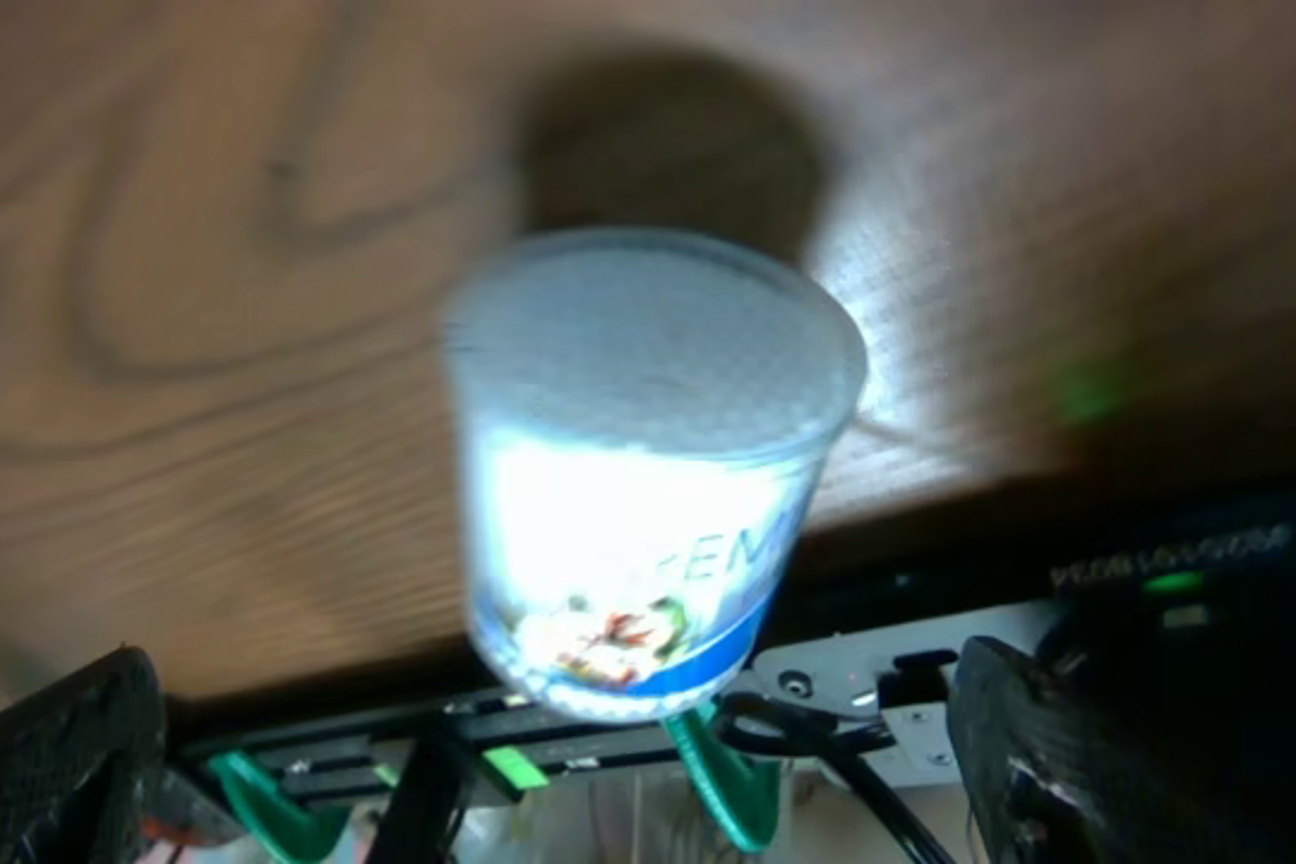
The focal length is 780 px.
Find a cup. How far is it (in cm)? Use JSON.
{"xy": [637, 457], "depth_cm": 12.5}
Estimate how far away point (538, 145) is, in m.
0.17
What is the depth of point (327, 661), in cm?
32.8
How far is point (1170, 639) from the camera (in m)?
0.16
